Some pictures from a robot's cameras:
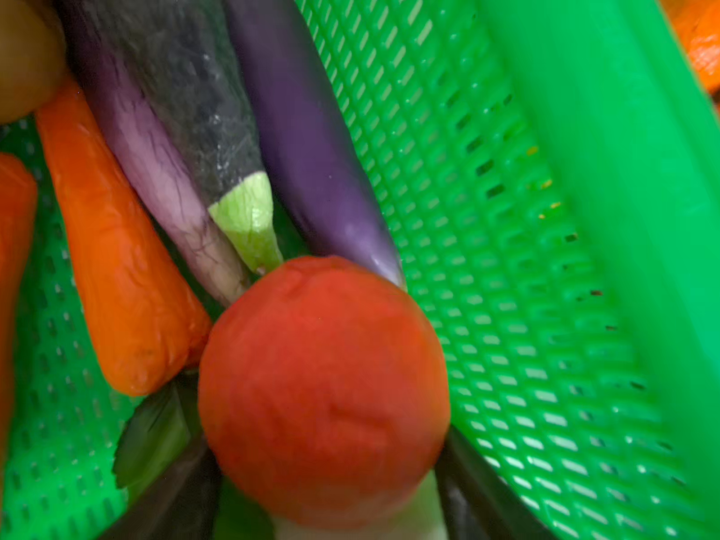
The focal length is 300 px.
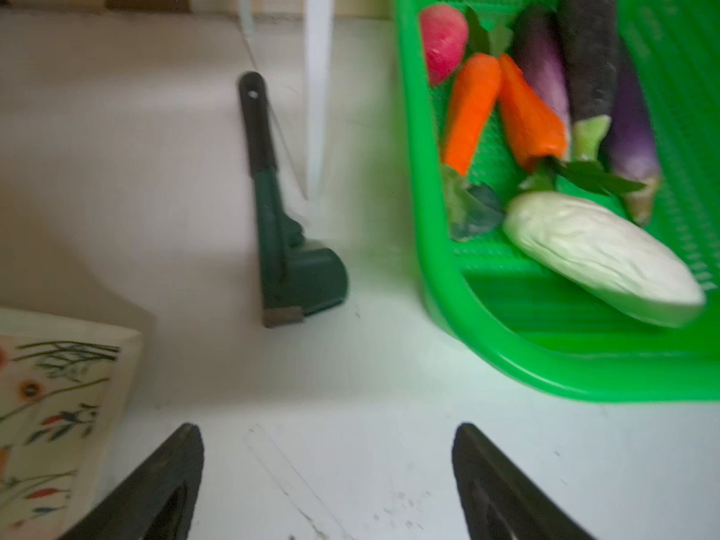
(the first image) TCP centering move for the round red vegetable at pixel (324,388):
Left: 0.0 cm, then up: 3.8 cm.
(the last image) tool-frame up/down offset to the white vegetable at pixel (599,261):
Up: 0.6 cm.
